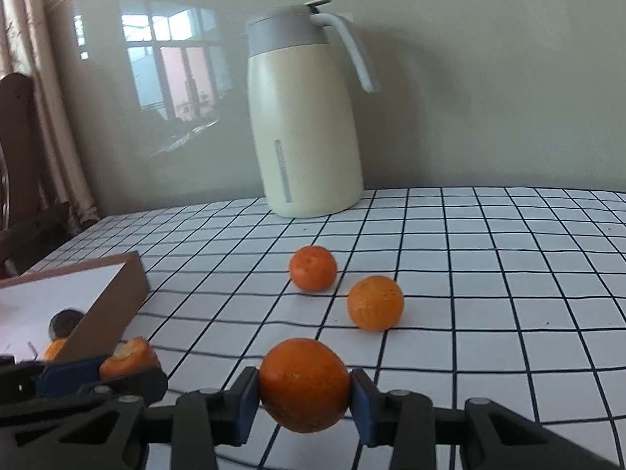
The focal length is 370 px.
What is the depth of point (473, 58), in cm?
40.2
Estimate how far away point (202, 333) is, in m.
0.288
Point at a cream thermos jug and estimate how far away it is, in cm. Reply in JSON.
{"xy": [301, 107], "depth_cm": 39.2}
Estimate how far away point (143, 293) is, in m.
0.348
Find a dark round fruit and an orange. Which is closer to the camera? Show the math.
Dark round fruit: pixel (64, 323), depth: about 27.7 cm
Orange: pixel (303, 381), depth: about 12.3 cm
Comparison: 12.3 < 27.7
Closer: orange
